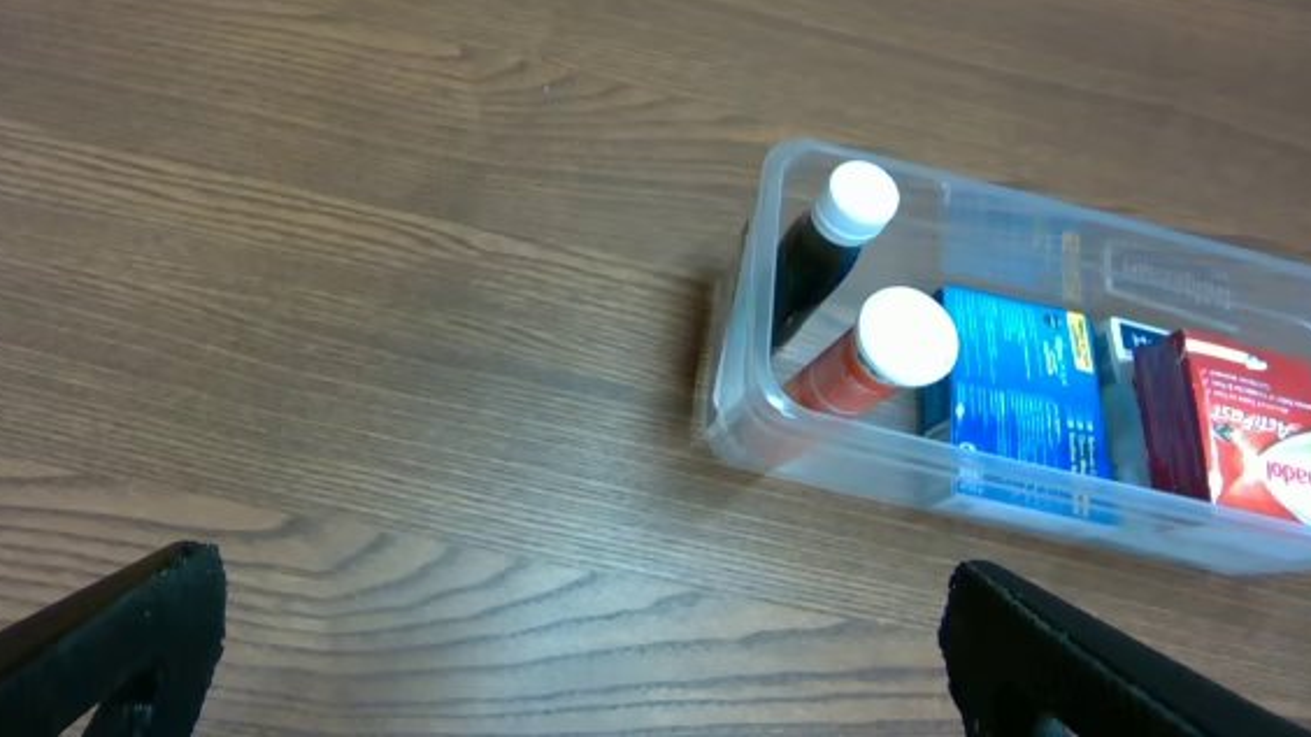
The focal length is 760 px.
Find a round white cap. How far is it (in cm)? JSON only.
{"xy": [854, 205], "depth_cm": 29.7}
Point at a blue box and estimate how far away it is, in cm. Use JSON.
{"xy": [1014, 403], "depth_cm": 36.7}
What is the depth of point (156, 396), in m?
0.34
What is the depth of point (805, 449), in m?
0.31
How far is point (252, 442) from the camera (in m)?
0.34
